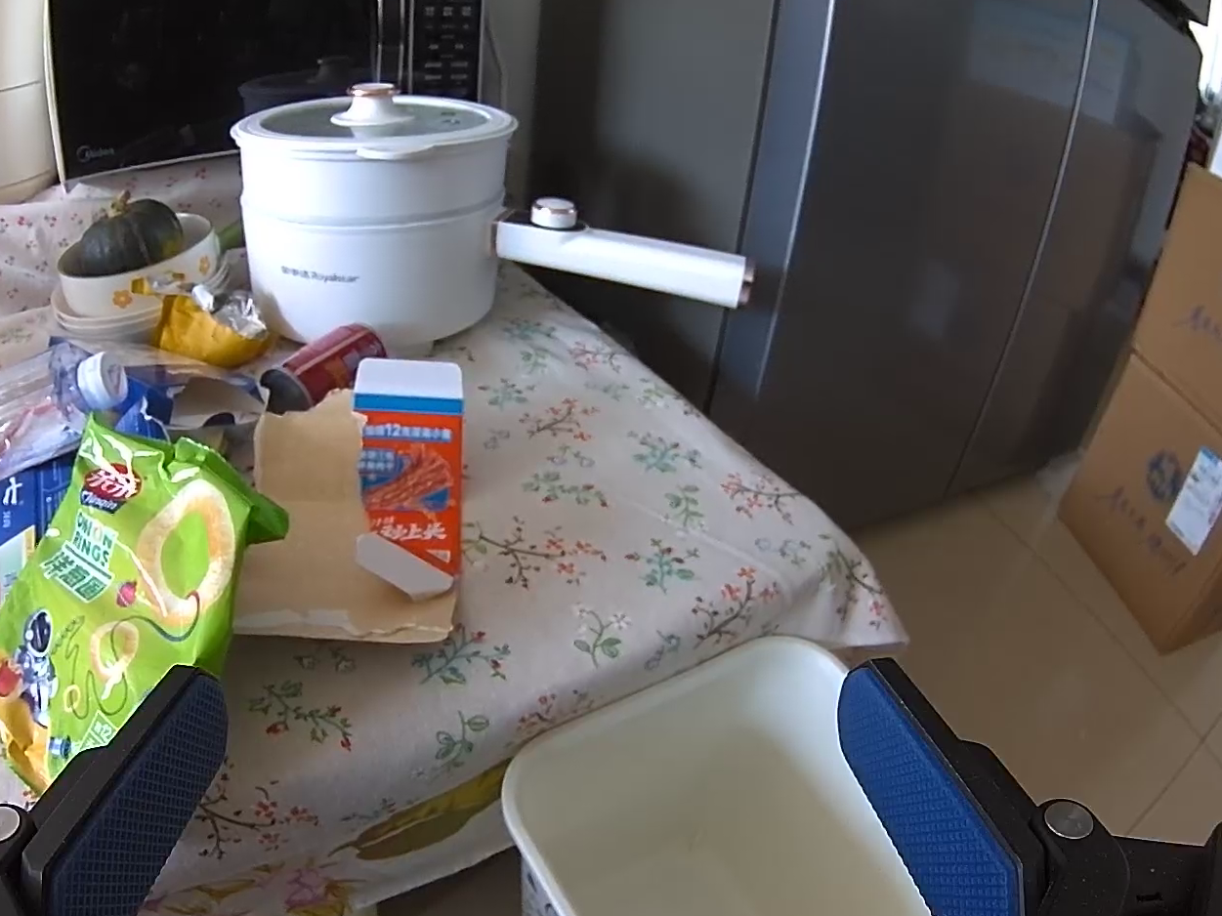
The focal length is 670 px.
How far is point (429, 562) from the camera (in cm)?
35.2
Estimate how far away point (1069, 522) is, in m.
0.839
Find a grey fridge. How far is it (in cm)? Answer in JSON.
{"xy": [928, 162], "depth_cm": 55.7}
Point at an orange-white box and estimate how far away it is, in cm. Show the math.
Pixel: (410, 465)
Edge pixels: (359, 480), (463, 478)
Size in the image = sqrt((463 - 359)^2 + (480 - 478)^2) = 104 px
Actual size ≈ 6.3 cm
Depth = focal length * actual size / size in the image = 670 * 6.3 / 104 = 40.6 cm
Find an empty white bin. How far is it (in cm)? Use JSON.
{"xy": [723, 846], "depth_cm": 46.7}
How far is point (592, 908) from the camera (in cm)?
41.5
